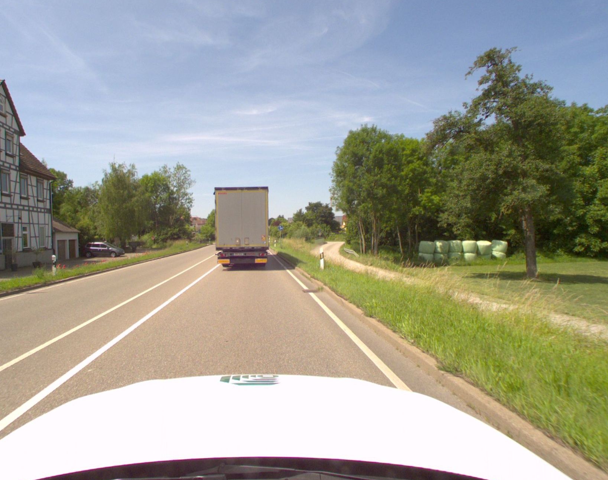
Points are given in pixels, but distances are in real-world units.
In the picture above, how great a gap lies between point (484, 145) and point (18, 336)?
28.4 metres

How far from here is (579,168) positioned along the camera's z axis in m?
43.3

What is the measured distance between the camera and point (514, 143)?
1072 inches

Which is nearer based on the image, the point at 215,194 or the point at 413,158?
the point at 215,194

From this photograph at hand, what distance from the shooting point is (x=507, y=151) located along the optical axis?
80.1ft

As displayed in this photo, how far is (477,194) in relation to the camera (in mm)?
26635

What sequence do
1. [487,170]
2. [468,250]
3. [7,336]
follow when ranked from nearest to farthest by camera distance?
[7,336] → [487,170] → [468,250]

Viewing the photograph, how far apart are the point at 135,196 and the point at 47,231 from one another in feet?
61.1

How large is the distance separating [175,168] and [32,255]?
4395cm

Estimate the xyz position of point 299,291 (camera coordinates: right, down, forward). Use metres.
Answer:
(-0.24, 1.46, 10.40)

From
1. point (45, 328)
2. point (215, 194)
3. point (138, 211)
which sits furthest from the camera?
point (138, 211)

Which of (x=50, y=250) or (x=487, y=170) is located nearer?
(x=487, y=170)

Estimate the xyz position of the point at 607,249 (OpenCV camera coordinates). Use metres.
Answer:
(31.33, 0.96, 44.37)

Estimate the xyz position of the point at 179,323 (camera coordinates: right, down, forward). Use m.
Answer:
(-2.37, 1.56, 6.48)

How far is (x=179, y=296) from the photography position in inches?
365

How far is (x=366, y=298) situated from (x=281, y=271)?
9675 millimetres

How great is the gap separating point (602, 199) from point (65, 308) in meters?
50.2

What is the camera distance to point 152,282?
12339 millimetres

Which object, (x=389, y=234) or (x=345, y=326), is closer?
(x=345, y=326)

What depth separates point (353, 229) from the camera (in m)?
55.1

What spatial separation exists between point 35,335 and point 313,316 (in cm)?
493

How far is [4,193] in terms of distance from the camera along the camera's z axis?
952 inches

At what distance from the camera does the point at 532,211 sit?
26.0 m
